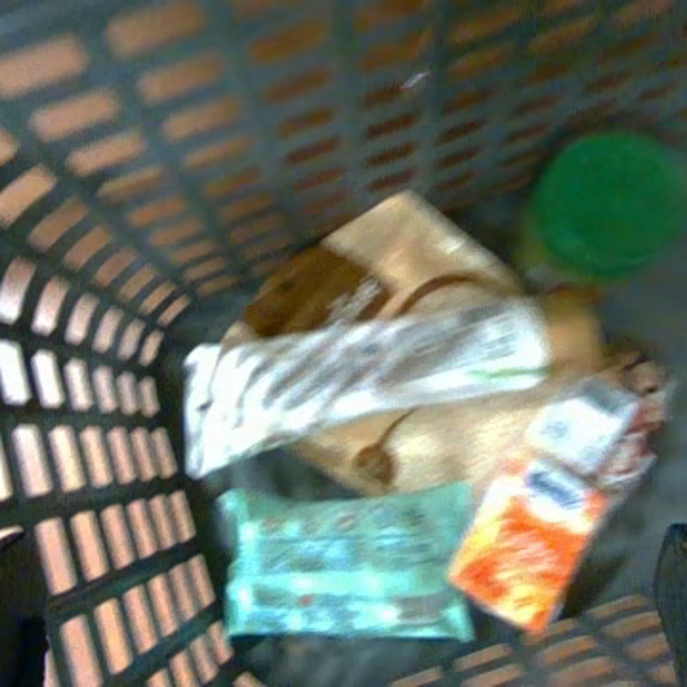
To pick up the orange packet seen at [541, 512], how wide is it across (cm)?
5.4 cm

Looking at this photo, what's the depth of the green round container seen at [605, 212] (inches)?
11.8 in

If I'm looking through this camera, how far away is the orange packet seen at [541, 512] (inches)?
12.4 in

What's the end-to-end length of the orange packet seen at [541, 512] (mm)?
80 mm

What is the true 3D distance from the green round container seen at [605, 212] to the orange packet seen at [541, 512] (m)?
0.153 m

